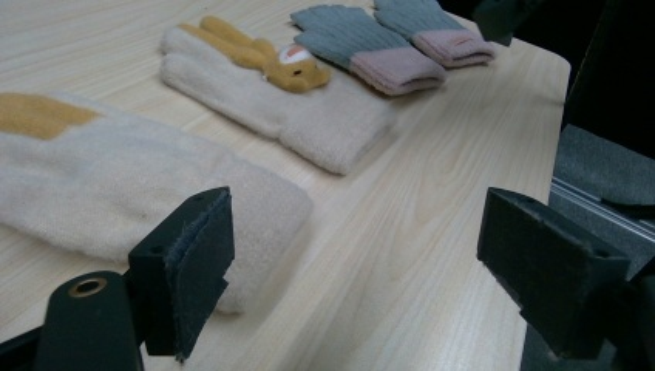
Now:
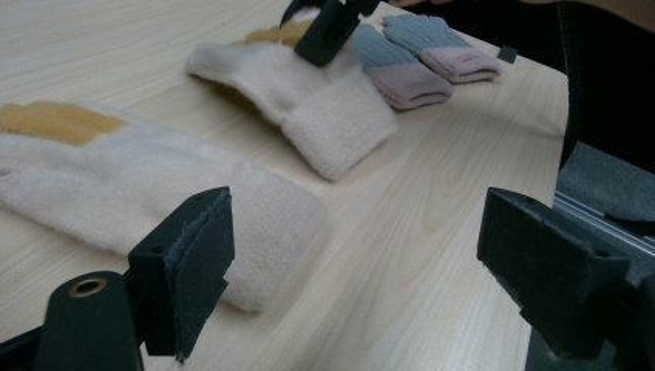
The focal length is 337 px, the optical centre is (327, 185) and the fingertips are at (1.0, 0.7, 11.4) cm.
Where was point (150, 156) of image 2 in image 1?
[122, 150]
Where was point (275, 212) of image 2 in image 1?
[257, 207]
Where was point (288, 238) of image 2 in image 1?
[269, 234]
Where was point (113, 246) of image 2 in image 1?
[81, 247]
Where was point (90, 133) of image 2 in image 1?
[59, 126]
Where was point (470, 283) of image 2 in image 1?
[464, 276]
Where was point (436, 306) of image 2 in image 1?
[428, 302]
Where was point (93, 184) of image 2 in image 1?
[59, 181]
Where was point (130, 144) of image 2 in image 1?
[102, 137]
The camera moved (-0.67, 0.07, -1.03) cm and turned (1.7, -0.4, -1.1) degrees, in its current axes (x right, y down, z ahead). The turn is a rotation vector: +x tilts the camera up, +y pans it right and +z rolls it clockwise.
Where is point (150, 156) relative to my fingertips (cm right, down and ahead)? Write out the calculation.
Match in image 1: (122, 150)
Lens distortion: small
With the camera's turn undone = (122, 150) rotated by (-1.7, 0.4, 1.1) degrees = (126, 156)
Shift in x = 126 − 150 = -24 px
Pixels from centre = 126 − 327 = -201 px
Depth = (focal length × move right − pixels from centre × move ahead) / shift = (337 × (-0.67) − (-201) × (-1.03)) / (-24) = (-225.79 − 207.03) / (-24) = -432.82 / (-24) = 18.0 cm
Right of the camera = (x − centre x) × depth / focal length = (150 − 327) × 18.0 / 337 = -9.5 cm
Down from the camera = (y − centre y) × depth / focal length = (156 − 185) × 18.0 / 337 = -1.5 cm
Offset = (right, down, depth) − fingertips = (-9.5, -1.5, 18.0) − (1.0, 0.7, 11.4) = (-10.5, -2.2, 6.6) cm
Between the fingers? no
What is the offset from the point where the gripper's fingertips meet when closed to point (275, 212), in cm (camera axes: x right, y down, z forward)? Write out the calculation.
Match in image 1: (257, 207)
Lens distortion: small
With the camera's turn undone = (257, 207) rotated by (-1.7, 0.4, 1.1) degrees = (259, 216)
Shift in x = 259 − 275 = -16 px
Pixels from centre = 259 − 327 = -68 px
Depth = (focal length × move right − pixels from centre × move ahead) / shift = (337 × (-0.67) − (-68) × (-1.03)) / (-16) = (-225.79 − 70.04) / (-16) = -295.83 / (-16) = 18.5 cm
Right of the camera = (x − centre x) × depth / focal length = (275 − 327) × 18.5 / 337 = -2.9 cm
Down from the camera = (y − centre y) × depth / focal length = (212 − 185) × 18.5 / 337 = 1.5 cm
Offset = (right, down, depth) − fingertips = (-2.9, 1.5, 18.5) − (1.0, 0.7, 11.4) = (-3.9, 0.8, 7.1) cm
Between the fingers? no
